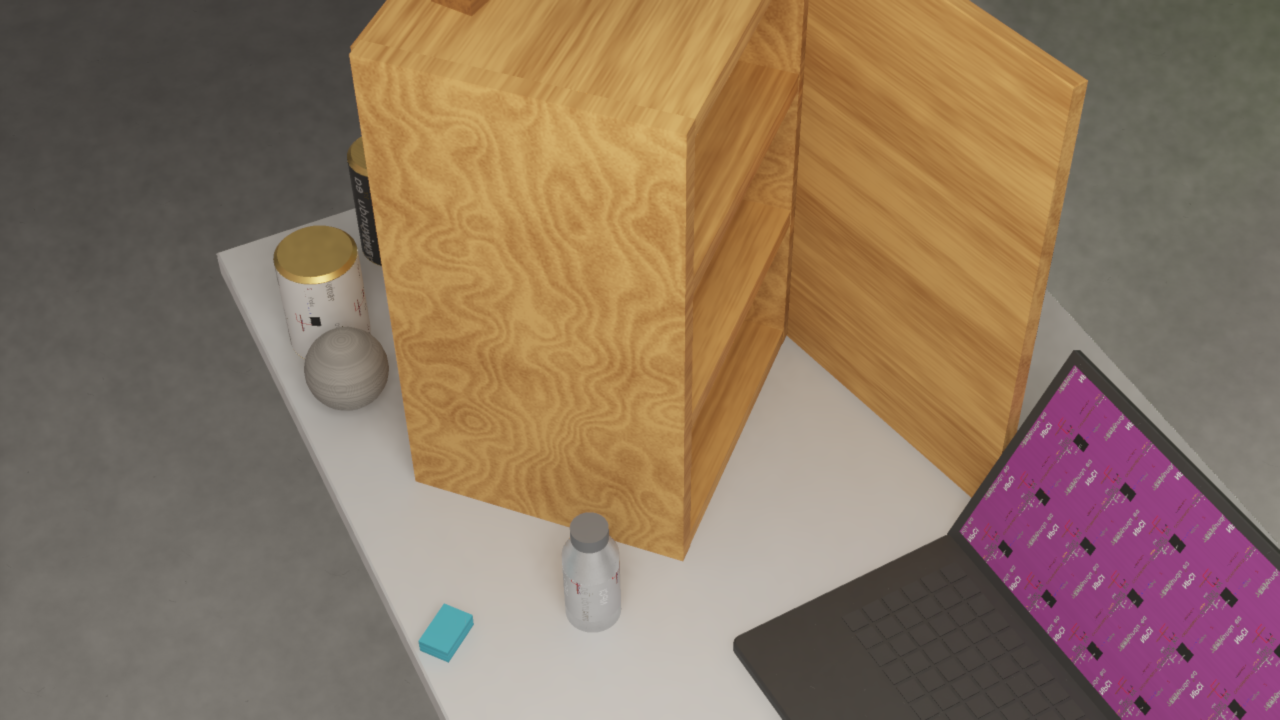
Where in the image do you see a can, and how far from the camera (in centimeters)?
[320,284], 165.0 centimeters

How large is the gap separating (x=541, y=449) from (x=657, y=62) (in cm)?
37.9

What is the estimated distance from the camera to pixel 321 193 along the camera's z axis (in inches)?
111.97

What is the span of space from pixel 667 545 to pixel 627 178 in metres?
0.393

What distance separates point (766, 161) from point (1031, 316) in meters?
0.282

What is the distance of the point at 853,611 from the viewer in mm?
1519

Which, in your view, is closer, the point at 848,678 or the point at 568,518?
the point at 848,678

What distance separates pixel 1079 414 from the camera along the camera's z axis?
4.842ft

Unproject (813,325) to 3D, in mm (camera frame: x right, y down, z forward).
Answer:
(154, -31, 1693)

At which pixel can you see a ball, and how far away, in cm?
(346, 368), 163.7 cm

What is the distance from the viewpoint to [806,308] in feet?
5.542

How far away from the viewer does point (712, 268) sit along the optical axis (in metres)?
1.572

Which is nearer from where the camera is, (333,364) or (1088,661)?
(1088,661)

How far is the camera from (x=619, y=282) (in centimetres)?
135.9

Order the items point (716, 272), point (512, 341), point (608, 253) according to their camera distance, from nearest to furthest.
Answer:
point (608, 253) → point (512, 341) → point (716, 272)

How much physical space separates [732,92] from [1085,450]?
39.2 centimetres

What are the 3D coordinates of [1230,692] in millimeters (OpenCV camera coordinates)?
(425, 240, 1369)

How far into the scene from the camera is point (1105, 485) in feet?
4.776

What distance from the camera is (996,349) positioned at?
147.8 centimetres
